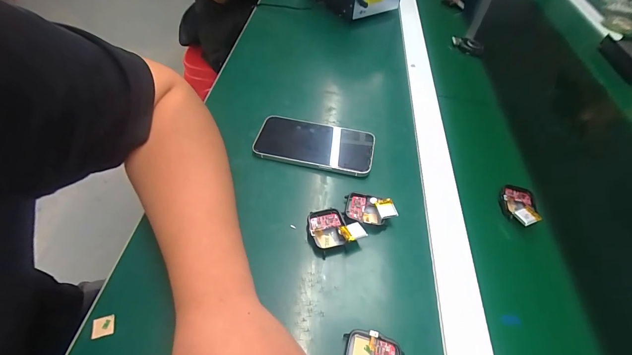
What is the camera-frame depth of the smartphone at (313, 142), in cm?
38.6
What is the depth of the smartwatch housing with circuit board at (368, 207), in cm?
32.4
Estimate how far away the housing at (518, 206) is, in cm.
34.7
